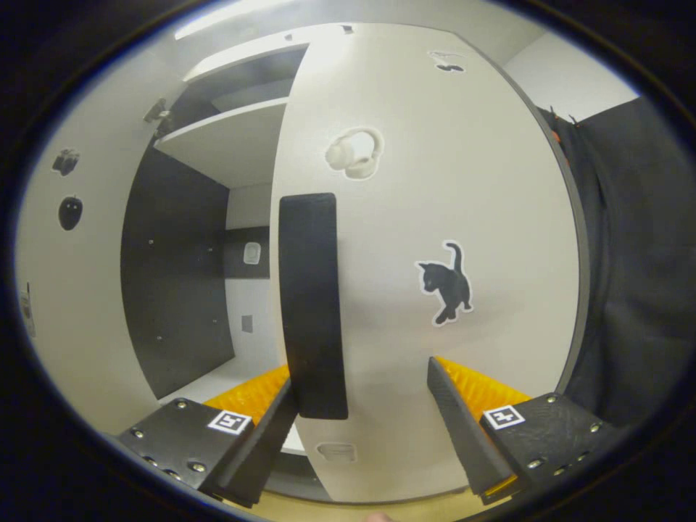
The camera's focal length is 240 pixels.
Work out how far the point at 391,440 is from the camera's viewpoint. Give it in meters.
0.132 m
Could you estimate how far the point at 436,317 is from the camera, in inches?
5.4 in
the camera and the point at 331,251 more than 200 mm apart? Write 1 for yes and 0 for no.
0
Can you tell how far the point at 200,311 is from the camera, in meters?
0.358 m
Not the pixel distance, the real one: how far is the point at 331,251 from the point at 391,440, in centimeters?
17.7 cm
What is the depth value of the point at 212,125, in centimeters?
22.7 cm
